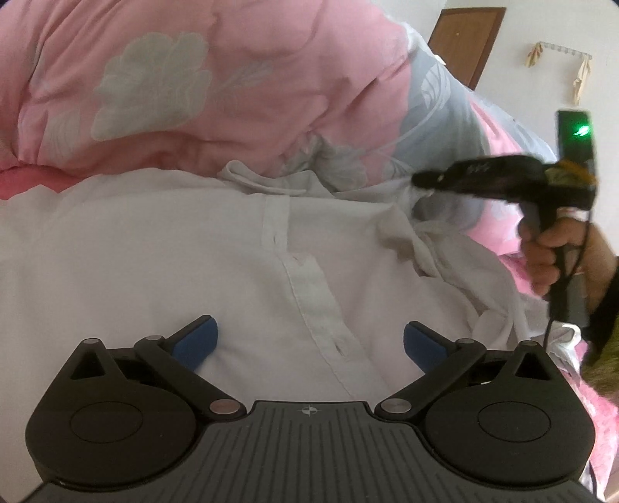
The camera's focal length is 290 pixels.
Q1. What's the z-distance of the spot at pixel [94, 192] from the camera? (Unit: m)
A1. Looks like 0.172 m.

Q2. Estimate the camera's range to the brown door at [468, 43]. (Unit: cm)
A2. I'd estimate 163.0 cm.

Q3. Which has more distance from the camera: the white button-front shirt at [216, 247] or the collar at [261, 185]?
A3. The collar sits farther back.

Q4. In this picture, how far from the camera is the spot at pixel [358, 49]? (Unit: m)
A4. The camera is 0.208 m from the spot at pixel [358, 49].

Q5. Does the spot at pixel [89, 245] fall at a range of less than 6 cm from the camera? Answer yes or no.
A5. No.

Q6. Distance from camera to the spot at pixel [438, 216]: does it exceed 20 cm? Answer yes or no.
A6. Yes.

